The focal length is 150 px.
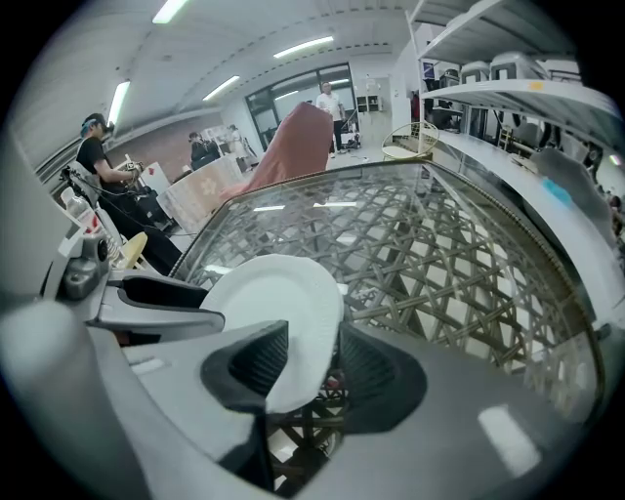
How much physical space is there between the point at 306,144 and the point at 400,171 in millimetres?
452

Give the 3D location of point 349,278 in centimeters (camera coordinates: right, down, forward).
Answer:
(4.0, 2.8, 15.5)

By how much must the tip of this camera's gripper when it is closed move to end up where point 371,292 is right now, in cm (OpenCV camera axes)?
(6.6, -1.4, 3.2)

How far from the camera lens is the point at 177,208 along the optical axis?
1090 millimetres

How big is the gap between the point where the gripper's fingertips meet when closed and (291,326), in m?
0.01

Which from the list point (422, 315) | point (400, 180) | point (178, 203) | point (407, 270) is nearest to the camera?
point (422, 315)

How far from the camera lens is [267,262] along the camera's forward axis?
138 millimetres

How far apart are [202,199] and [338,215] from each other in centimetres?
166.9

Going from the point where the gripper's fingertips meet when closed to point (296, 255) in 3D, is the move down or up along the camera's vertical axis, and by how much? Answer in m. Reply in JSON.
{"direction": "up", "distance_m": 0.050}

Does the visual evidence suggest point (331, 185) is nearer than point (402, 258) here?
No

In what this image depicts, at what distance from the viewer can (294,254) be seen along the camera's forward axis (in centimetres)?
19.8

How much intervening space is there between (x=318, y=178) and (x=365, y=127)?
502.2 centimetres

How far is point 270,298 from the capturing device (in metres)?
0.13

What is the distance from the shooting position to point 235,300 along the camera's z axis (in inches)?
5.20

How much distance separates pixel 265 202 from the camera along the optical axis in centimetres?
33.4

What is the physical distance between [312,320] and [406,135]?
5467 millimetres

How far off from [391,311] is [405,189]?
0.24 metres

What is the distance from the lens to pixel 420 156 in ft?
3.30

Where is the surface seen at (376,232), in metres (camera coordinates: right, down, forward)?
(0.088, -0.027, 0.191)

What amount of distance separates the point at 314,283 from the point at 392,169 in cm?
37.0

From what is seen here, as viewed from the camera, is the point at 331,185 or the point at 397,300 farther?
the point at 331,185

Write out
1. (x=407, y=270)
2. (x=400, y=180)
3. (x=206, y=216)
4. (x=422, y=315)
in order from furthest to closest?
(x=206, y=216), (x=400, y=180), (x=407, y=270), (x=422, y=315)

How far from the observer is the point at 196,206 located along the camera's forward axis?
126.2 cm

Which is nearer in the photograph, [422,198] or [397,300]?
[397,300]

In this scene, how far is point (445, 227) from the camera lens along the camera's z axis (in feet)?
0.55

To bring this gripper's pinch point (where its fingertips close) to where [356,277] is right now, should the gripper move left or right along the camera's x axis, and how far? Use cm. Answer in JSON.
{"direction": "right", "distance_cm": 5.5}

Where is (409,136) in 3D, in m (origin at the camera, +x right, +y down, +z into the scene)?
(2.919, -3.476, 3.251)
